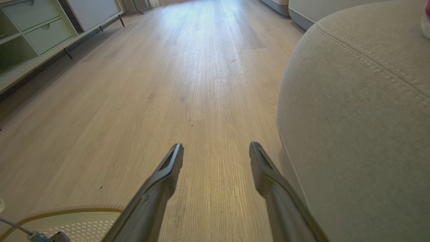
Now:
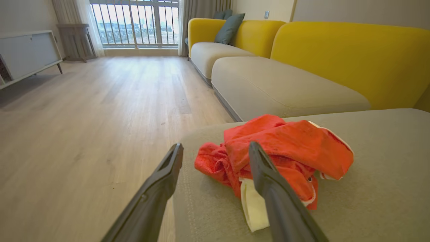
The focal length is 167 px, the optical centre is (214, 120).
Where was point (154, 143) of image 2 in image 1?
[227, 80]
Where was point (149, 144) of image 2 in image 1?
[223, 82]
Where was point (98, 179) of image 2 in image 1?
[175, 116]
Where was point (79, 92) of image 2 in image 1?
[142, 39]
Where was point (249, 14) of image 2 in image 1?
out of view
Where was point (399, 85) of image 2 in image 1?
out of view
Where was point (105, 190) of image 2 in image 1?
[184, 127]
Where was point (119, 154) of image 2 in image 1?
[191, 92]
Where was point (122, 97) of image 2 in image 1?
[184, 39]
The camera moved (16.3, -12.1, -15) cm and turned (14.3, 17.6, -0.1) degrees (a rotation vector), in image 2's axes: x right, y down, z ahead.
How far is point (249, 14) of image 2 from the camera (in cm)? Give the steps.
Same point in image 1: out of view, so can't triangulate
Depth by eye: about 277.9 cm
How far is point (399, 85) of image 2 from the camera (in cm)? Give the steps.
Same point in image 1: out of view, so can't triangulate
Depth by eye: about 80.9 cm
